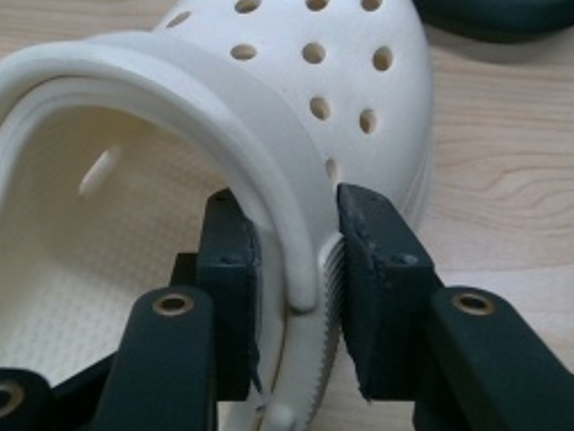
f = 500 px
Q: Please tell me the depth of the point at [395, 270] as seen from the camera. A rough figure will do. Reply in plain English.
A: The point at [395, 270] has a depth from the camera of 76 mm.
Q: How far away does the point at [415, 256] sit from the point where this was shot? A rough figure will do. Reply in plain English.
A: The camera sees the point at [415, 256] at a depth of 79 mm.
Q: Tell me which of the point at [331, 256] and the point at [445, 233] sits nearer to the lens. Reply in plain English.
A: Of the two, the point at [331, 256] and the point at [445, 233], the one nearest the camera is the point at [331, 256].
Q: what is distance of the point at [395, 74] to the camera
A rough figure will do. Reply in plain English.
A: The point at [395, 74] lies at roughly 145 mm from the camera.
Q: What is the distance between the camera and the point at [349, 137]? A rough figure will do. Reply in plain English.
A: Measured from the camera, the point at [349, 137] is 132 mm away.
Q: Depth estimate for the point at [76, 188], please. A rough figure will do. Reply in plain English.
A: The point at [76, 188] has a depth from the camera of 145 mm.
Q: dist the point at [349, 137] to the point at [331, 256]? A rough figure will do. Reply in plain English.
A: Taking depth into account, the point at [349, 137] and the point at [331, 256] are 51 mm apart.
